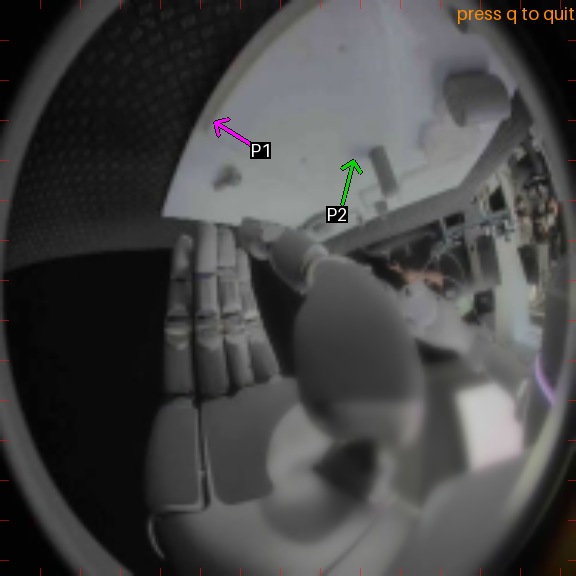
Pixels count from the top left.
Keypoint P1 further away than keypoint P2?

no

